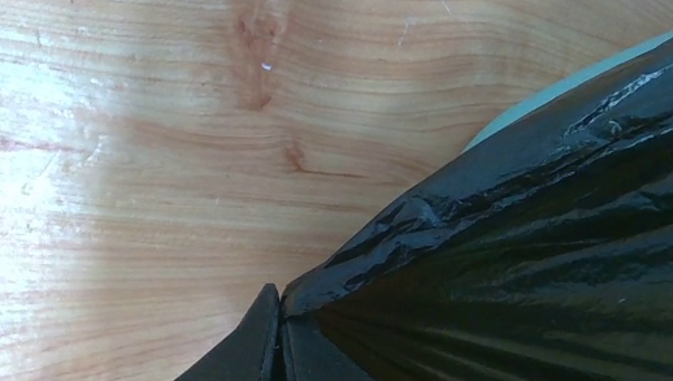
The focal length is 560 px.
**What is the depth value of the surface at [204, 324]? Roughly is fine.**
16 centimetres

**how far apart the surface at [294, 61] and the surface at [185, 330]
Roughly is fine.**
8 centimetres

**How far from the camera would you say the surface at [294, 61] is? Roughly is fine.**
16 centimetres

**I'm wondering how far the surface at [244, 347] is from the surface at [393, 104]. Roughly is fine.**
9 centimetres

**Find the distance between the surface at [393, 104] and the camera. Roughly is fine.**
17 centimetres

